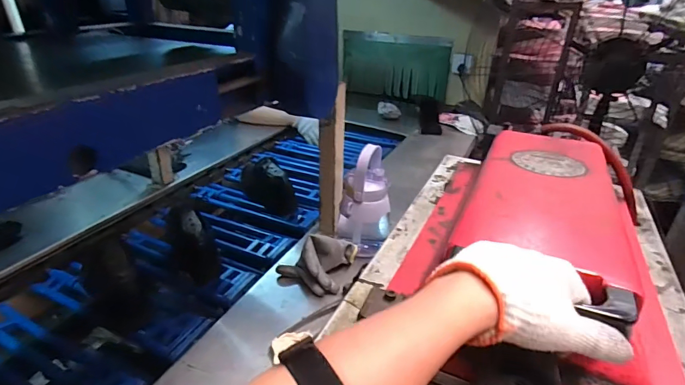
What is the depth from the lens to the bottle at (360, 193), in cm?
83.5
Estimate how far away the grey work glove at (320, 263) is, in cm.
77.6
